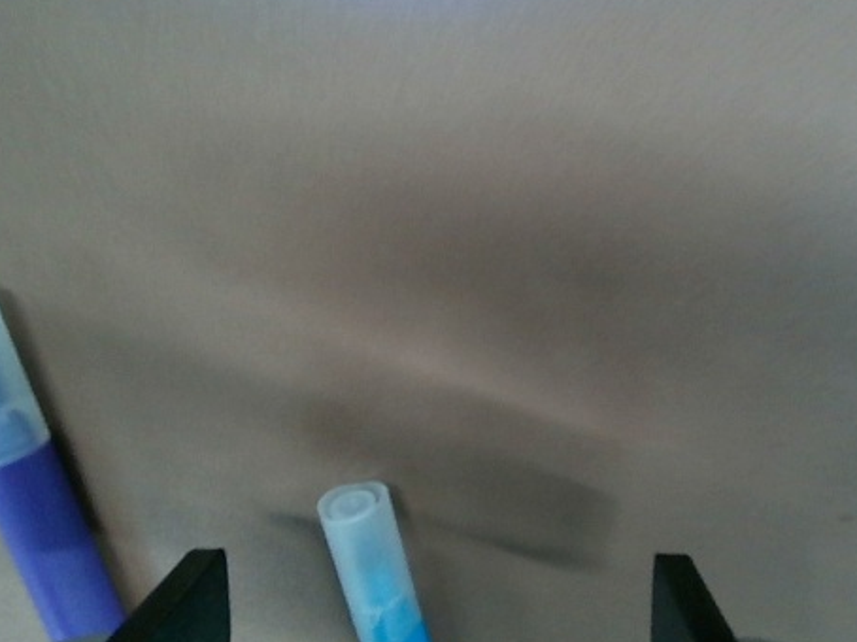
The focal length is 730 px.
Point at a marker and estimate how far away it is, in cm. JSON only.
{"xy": [355, 510], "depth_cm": 15.5}
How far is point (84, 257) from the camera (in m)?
0.14
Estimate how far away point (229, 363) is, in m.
0.15
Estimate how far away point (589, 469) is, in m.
0.15
